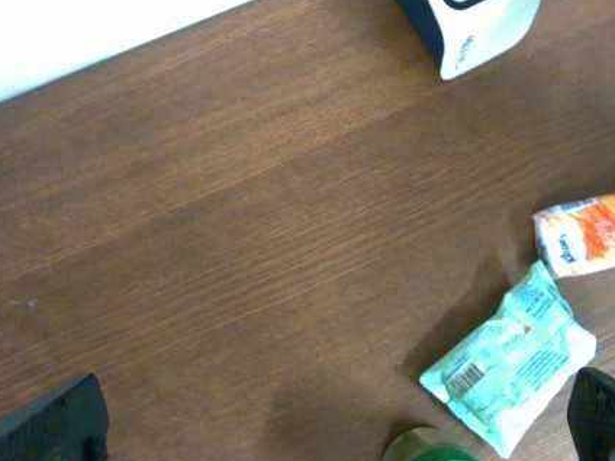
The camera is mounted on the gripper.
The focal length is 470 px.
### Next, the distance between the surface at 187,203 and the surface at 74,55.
159 mm

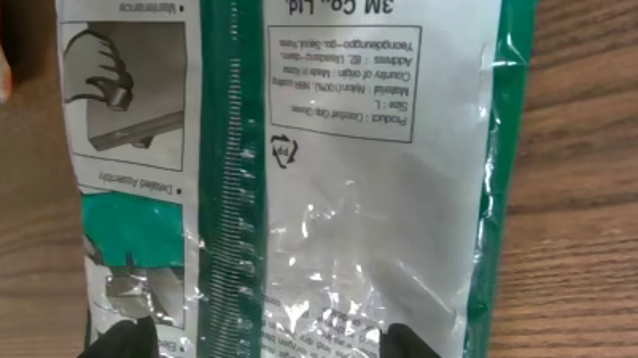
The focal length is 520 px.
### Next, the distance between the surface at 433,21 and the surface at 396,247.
46 mm

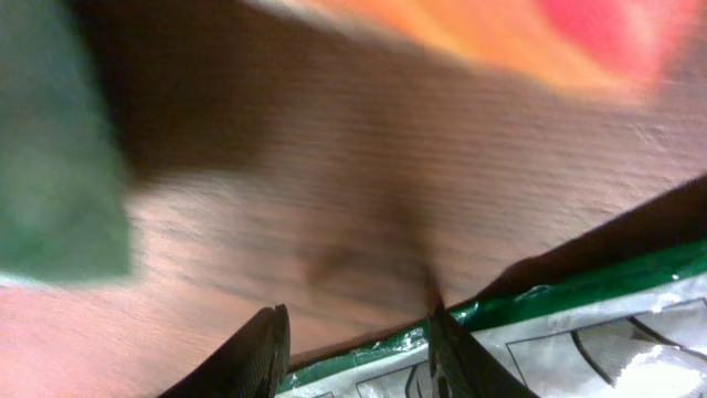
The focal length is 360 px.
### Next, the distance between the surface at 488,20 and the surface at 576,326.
72 mm

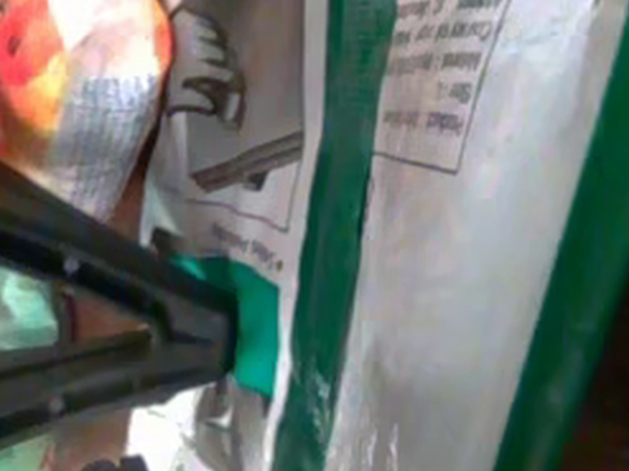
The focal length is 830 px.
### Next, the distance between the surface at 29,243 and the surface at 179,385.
37 mm

